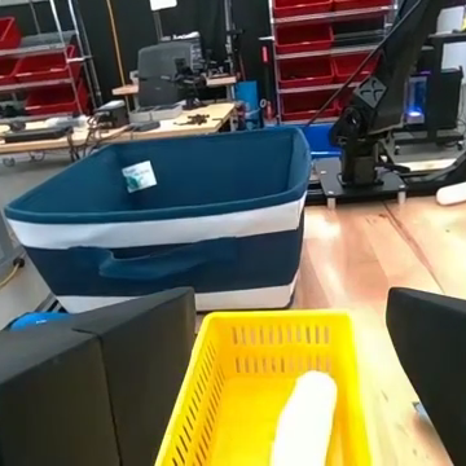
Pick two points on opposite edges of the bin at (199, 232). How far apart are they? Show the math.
True size ≈ 25.5 cm
Opposite edges: (12, 226), (302, 217)
Size in the image = √((302 − 12)² + (226 − 217)²) = 290 px
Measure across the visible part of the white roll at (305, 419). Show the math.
True size ≈ 3.4 cm
Opposite edges: (279, 415), (332, 425)
Size in the image = √((332 − 279)² + (425 − 415)²) = 54 px
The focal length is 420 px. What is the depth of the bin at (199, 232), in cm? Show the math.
Distance from the camera = focal length × true size ÷ size in the image = 420 × 25.5 ÷ 290 = 36.9 cm
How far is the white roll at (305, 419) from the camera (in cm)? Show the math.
Distance from the camera = focal length × true size ÷ size in the image = 420 × 3.4 ÷ 54 = 26.4 cm
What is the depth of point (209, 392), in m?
0.295
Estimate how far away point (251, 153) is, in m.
0.605
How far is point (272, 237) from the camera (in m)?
0.367
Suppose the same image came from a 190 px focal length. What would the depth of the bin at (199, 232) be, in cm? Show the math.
Distance from the camera = focal length × true size ÷ size in the image = 190 × 25.5 ÷ 290 = 16.7 cm
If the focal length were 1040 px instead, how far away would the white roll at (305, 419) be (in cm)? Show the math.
Distance from the camera = focal length × true size ÷ size in the image = 1040 × 3.4 ÷ 54 = 65.5 cm
